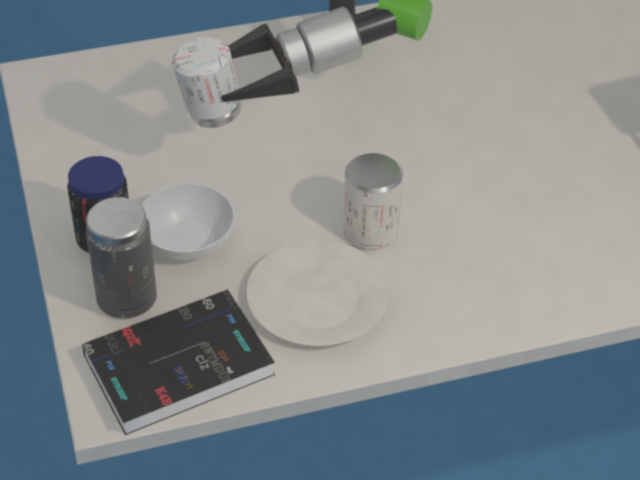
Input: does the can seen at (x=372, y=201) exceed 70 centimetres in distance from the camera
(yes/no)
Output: yes
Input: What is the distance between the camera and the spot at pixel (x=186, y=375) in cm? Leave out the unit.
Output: 156
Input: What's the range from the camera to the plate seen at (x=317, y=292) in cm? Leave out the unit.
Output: 168
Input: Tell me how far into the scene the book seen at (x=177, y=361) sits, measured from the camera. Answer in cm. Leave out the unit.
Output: 157
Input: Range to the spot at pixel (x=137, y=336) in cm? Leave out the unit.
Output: 160
